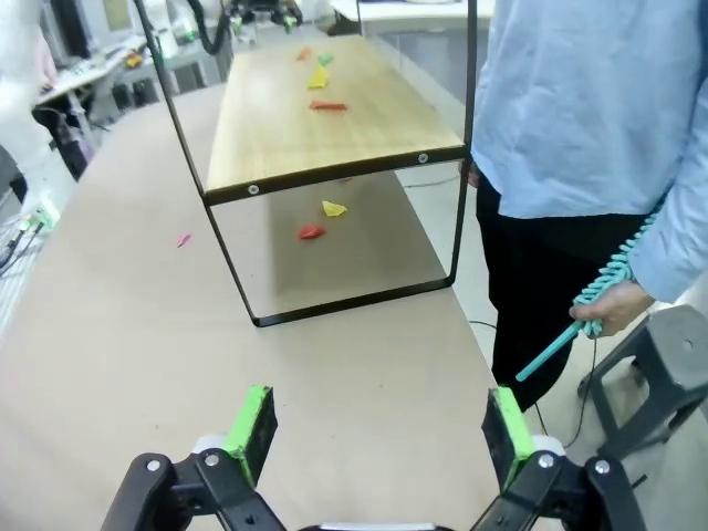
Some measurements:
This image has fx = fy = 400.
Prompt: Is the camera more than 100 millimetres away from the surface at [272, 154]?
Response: yes

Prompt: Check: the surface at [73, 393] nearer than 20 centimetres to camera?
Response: no

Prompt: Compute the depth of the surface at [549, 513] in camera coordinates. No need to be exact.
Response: 8 centimetres

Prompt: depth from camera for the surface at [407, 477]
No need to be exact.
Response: 27 centimetres

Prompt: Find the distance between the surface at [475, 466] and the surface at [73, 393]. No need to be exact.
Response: 44 centimetres

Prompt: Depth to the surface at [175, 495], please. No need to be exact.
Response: 9 centimetres

